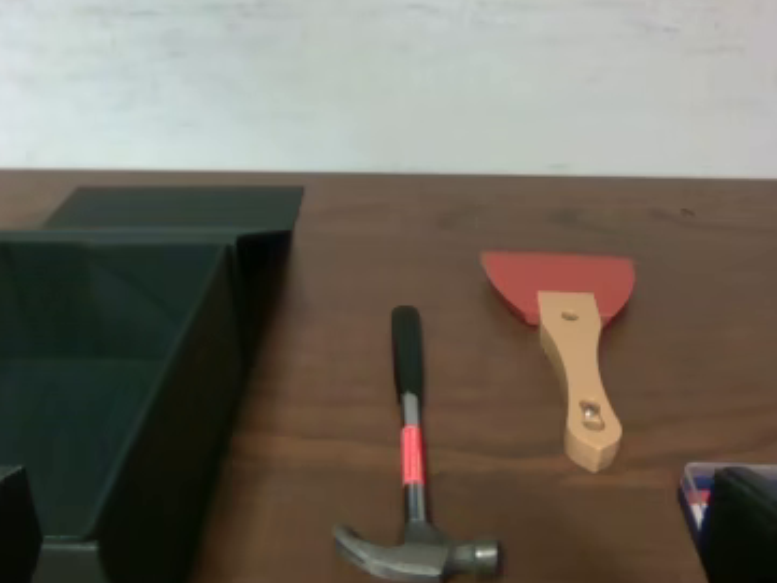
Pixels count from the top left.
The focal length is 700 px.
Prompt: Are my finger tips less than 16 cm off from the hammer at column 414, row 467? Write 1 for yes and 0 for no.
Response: 0

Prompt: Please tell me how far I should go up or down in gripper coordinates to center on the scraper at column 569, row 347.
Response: Down by 12.0 cm.

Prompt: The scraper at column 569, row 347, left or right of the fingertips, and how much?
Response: Right by 10.7 cm.

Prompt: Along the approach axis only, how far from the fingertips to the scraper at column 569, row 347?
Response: About 24.9 cm.

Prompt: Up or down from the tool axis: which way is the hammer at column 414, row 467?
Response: Down.

